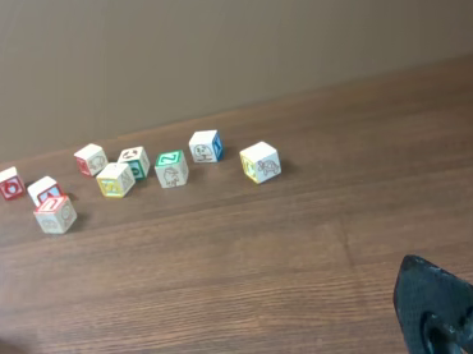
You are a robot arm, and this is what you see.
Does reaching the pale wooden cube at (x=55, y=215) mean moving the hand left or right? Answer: left
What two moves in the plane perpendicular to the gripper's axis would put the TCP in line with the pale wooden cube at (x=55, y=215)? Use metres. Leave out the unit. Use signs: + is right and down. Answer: (-0.154, 0.206)
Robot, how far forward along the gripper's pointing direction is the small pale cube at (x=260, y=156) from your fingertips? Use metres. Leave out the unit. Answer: 0.314
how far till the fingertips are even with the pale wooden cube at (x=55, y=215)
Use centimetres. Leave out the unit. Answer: 29.4
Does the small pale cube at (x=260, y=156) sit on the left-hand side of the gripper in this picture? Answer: No
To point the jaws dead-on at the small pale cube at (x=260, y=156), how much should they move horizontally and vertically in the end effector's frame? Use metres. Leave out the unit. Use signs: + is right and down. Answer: (0.066, 0.143)
